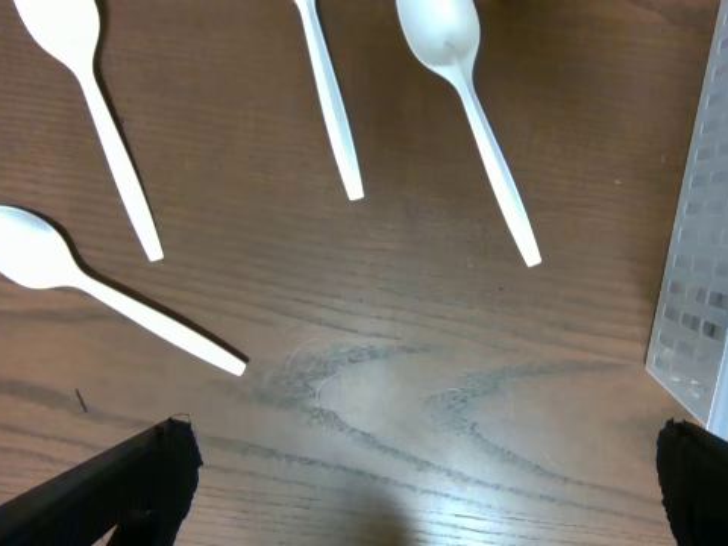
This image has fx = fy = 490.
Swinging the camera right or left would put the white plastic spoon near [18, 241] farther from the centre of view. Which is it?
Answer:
Right
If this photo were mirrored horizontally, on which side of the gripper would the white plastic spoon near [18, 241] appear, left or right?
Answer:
Right
